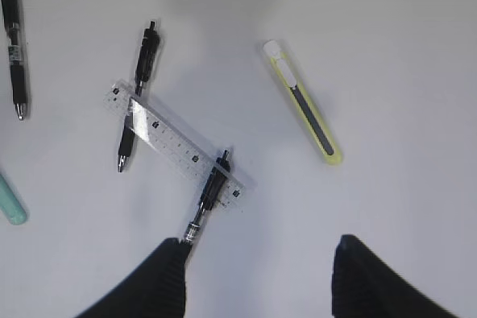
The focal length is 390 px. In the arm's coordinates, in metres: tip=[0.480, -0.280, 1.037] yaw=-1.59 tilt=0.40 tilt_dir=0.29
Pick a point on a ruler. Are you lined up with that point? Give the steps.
Ruler: at (180, 145)
Where the gripper would land: (283, 179)
Offset right in the picture ≈ -0.096 m
Offset up in the picture ≈ 0.032 m
Picture right, in the arm's axes = (cos(yaw), sin(yaw)) = (cos(-1.59), sin(-1.59)) = (-0.019, -1.000)
Picture up, in the arm's axes = (-sin(yaw), cos(yaw)) = (1.000, -0.019)
Move = offset right * picture right + offset up * picture up = -0.096 * (-0.019, -1.000) + 0.032 * (1.000, -0.019) = (0.034, 0.095) m
New position = tip + move = (0.480, -0.280) + (0.034, 0.095) = (0.514, -0.185) m
Distance to move = sqrt(0.034^2 + 0.095^2) = 0.101 m
Lined up (within 0.02 m)? 0.101 >= 0.02, so no
